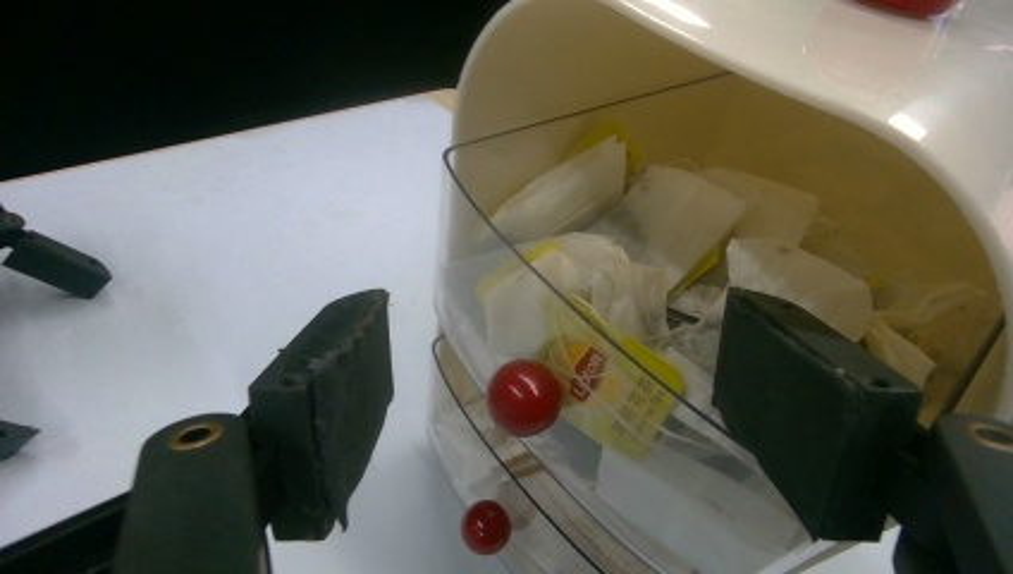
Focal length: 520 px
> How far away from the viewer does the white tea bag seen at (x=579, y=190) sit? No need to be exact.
around 7 inches
